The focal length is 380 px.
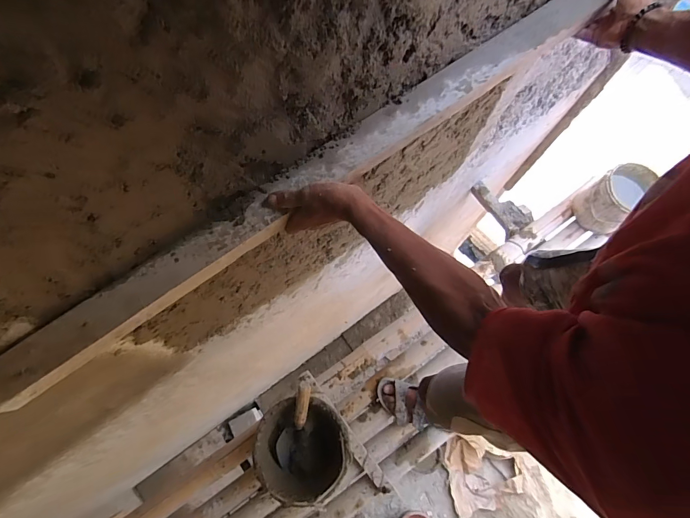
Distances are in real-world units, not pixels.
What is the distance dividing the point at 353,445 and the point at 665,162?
224.8 cm

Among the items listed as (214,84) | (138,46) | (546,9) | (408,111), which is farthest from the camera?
(546,9)

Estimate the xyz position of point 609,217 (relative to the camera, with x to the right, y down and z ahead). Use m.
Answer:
(0.902, -0.142, 1.290)

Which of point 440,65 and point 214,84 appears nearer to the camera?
point 214,84

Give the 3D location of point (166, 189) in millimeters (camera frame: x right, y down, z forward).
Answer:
(-195, -76, 414)

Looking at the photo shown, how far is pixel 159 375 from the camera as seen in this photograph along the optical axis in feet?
3.135

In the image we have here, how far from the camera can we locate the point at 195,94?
0.339 m

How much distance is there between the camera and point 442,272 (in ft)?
1.448

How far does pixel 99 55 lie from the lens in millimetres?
264

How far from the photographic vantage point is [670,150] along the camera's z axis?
206.2cm

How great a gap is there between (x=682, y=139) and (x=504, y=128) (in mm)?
1596

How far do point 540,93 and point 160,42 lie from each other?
1194 millimetres

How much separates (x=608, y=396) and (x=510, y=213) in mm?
1422

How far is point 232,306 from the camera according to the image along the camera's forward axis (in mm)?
871

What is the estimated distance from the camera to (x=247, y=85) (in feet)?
1.220

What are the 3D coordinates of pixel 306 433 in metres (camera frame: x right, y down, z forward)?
(-0.112, 0.502, 1.090)

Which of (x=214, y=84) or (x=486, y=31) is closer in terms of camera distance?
(x=214, y=84)

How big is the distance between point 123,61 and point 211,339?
0.810m

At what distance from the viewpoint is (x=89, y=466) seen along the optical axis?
1283 mm

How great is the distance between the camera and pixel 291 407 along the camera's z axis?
1036 mm

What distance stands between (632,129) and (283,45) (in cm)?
241.6

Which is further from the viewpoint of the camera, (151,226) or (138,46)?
(151,226)

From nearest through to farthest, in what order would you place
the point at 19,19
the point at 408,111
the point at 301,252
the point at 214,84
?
the point at 19,19
the point at 214,84
the point at 408,111
the point at 301,252
